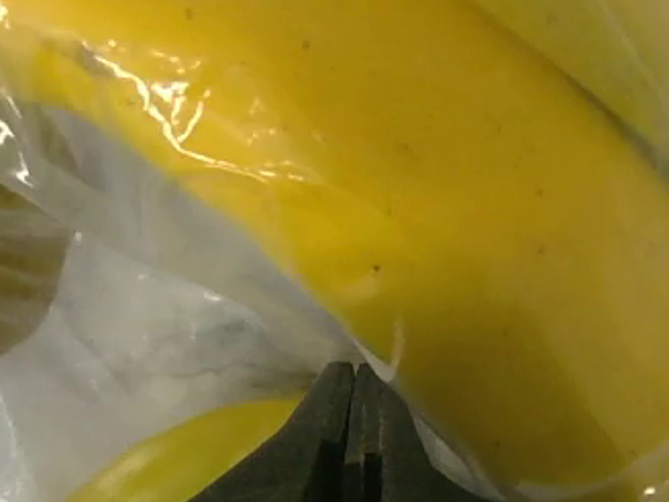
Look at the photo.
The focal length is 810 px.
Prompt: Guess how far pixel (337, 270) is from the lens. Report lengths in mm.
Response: From where the picture was taken, pixel (337, 270) is about 98mm away.

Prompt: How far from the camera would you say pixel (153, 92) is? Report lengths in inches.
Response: The range from the camera to pixel (153, 92) is 3.9in.

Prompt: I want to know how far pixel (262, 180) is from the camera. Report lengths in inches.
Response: Relative to the camera, pixel (262, 180) sits at a depth of 3.8in.

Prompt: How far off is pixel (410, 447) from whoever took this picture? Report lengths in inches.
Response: Seen from the camera, pixel (410, 447) lies at a depth of 3.9in.

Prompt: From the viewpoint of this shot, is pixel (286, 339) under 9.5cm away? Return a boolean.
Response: false

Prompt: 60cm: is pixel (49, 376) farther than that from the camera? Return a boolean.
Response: false

